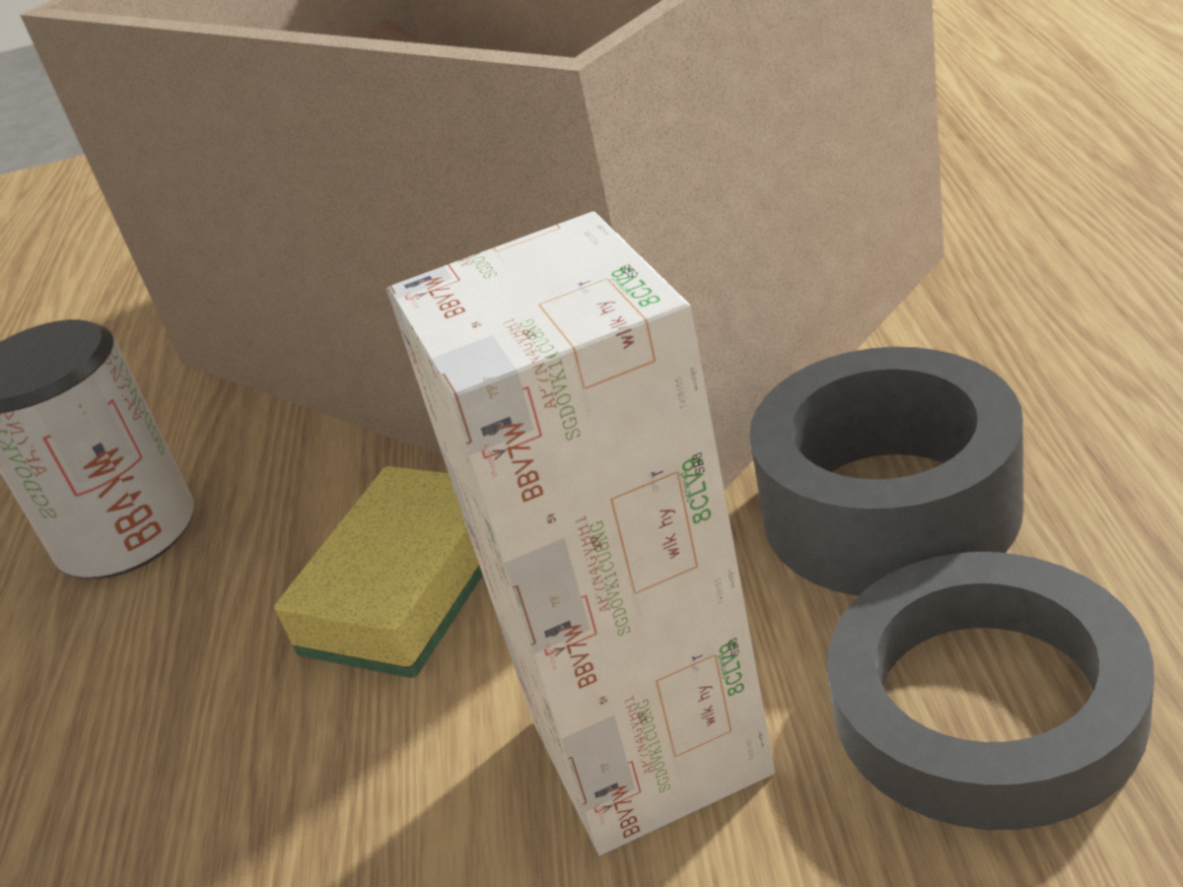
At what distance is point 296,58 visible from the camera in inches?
21.83

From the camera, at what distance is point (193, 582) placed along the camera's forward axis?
0.631 metres

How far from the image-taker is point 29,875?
0.505 metres

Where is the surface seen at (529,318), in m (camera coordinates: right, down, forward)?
(-0.017, -0.035, 0.366)

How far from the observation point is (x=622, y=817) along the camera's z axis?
45.4 centimetres

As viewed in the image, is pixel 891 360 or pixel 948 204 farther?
pixel 948 204

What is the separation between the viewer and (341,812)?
1.638 ft

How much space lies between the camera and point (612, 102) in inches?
18.71

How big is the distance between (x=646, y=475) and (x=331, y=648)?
232 millimetres

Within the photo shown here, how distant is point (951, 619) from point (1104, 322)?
8.86 inches

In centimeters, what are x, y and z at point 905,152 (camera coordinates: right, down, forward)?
(15.9, -14.7, 66.3)

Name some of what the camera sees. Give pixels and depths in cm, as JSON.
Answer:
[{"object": "sponge", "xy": [385, 578], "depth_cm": 55.6}, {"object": "box", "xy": [595, 516], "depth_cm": 38.1}]

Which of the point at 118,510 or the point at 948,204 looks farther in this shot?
the point at 948,204

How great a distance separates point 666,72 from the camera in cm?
49.6

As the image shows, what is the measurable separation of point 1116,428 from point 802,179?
17.9 centimetres

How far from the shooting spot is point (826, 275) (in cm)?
63.1

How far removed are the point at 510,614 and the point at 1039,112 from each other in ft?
1.939

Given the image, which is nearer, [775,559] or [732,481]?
[775,559]
